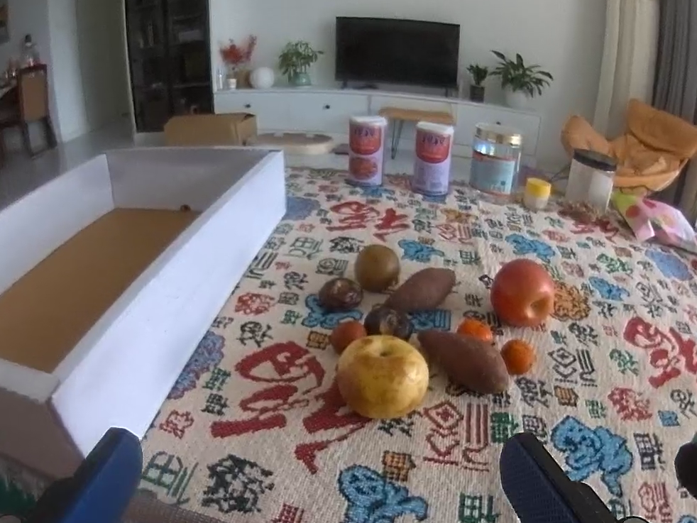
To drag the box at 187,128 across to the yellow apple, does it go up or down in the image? down
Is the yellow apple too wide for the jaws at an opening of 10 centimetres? no
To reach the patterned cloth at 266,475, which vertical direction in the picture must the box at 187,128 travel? down
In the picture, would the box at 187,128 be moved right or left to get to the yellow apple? right
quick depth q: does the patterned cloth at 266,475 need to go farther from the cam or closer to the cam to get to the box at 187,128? farther
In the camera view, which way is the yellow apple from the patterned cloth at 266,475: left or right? right
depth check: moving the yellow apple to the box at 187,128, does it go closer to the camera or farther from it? farther
